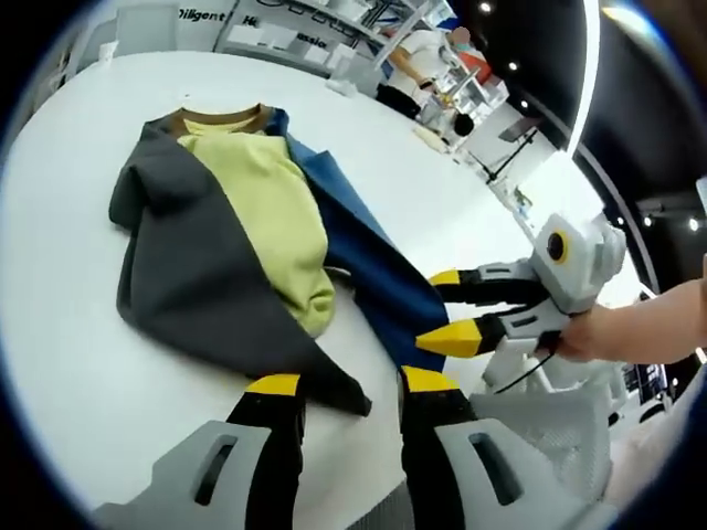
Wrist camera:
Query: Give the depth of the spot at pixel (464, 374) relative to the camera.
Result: 0.241 m
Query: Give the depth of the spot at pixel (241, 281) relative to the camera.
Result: 0.120 m
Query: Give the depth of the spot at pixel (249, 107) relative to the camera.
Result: 0.321 m
